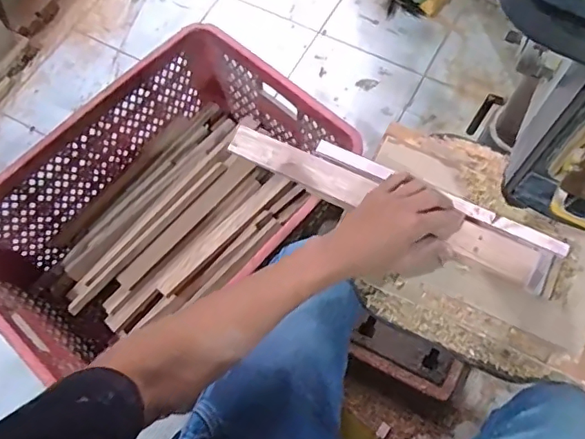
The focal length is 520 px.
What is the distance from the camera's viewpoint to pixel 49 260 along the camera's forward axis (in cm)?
104.7

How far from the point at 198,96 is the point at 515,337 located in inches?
30.98

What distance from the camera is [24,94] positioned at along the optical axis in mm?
1286

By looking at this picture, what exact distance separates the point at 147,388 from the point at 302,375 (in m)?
0.203

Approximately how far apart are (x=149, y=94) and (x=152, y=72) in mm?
50

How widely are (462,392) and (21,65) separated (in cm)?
129.0

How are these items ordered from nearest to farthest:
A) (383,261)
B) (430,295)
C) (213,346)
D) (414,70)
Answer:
1. (213,346)
2. (383,261)
3. (430,295)
4. (414,70)

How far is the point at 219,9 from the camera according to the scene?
139.2 cm

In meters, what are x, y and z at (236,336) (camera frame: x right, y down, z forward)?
(-0.053, 0.110, 0.488)

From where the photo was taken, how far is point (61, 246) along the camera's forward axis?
1.039 meters

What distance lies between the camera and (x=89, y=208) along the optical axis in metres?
1.039

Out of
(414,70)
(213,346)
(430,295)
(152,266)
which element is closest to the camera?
(213,346)

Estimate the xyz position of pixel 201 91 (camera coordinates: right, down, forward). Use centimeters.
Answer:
(-19.1, -26.9, 108.4)

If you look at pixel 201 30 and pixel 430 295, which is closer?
pixel 430 295

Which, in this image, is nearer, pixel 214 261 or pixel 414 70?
pixel 214 261

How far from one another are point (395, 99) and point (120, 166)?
658 mm

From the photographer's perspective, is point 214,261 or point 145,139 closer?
point 214,261

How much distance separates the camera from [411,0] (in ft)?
4.385

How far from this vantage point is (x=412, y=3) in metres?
1.343

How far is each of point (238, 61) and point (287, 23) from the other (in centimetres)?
46.0

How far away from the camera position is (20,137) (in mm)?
1272

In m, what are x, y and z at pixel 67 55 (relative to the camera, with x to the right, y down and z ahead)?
(-0.585, -0.425, 1.334)

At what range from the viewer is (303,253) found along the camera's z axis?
517mm
